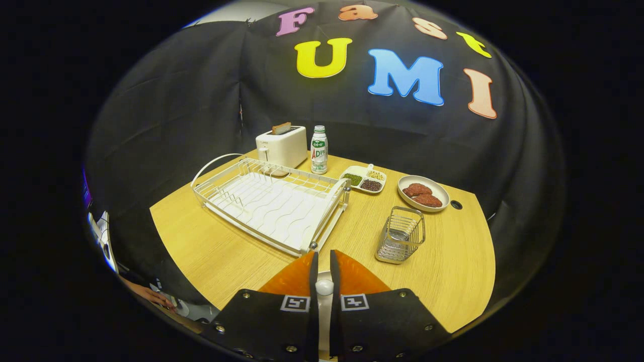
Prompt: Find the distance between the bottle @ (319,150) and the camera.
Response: The estimated depth of the bottle @ (319,150) from the camera is 561 millimetres.

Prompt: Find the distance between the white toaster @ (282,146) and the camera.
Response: The estimated depth of the white toaster @ (282,146) from the camera is 525 millimetres.

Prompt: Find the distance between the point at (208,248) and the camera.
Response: The estimated depth of the point at (208,248) from the camera is 290 millimetres.

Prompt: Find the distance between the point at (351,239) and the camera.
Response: The estimated depth of the point at (351,239) from the camera is 355 millimetres.

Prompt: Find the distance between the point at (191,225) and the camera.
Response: The estimated depth of the point at (191,225) from the camera is 347 millimetres.

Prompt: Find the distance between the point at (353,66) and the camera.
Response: The estimated depth of the point at (353,66) from the camera is 537 millimetres.

